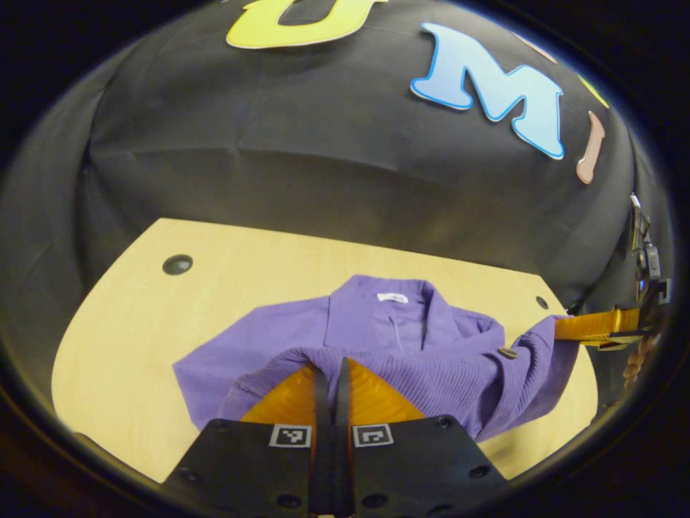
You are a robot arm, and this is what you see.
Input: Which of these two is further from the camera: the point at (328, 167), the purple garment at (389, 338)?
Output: point at (328, 167)
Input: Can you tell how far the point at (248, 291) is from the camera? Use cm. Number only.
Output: 32.4
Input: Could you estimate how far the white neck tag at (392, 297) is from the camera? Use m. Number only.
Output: 0.362
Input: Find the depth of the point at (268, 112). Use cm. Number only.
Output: 34.1
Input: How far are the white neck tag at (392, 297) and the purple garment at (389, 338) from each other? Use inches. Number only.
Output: 3.3
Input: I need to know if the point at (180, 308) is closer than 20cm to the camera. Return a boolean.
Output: False
